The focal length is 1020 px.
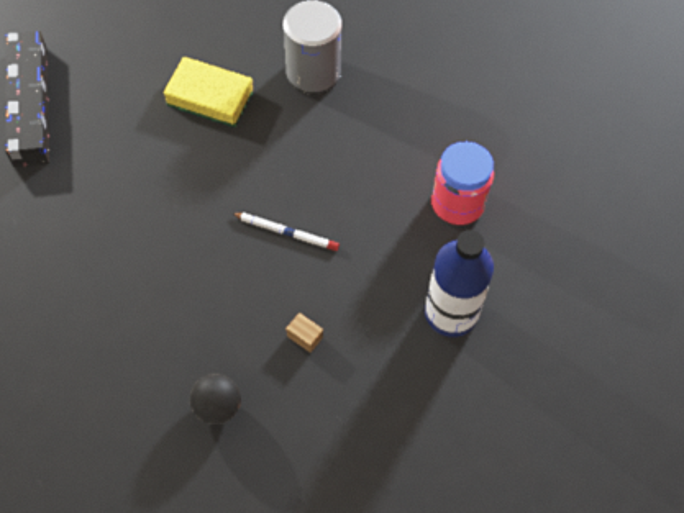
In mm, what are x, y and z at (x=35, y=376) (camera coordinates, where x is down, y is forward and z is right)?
(140, 1209, -359)

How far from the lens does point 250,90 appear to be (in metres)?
1.390

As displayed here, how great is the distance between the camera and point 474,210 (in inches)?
50.51

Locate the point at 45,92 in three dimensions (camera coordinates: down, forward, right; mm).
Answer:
(-217, 1377, -392)

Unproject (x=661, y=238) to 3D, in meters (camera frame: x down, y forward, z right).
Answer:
(-0.024, 1.309, 0.414)

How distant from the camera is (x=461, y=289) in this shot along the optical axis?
3.698 feet

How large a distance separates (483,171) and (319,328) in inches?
10.84

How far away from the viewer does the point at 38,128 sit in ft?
4.351

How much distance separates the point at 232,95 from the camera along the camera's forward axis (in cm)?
136.6

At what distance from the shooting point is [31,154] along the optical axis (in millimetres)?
1323

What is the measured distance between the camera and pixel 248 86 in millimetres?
1377

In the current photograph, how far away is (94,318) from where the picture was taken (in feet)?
4.083

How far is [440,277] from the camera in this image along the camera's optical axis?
44.69 inches
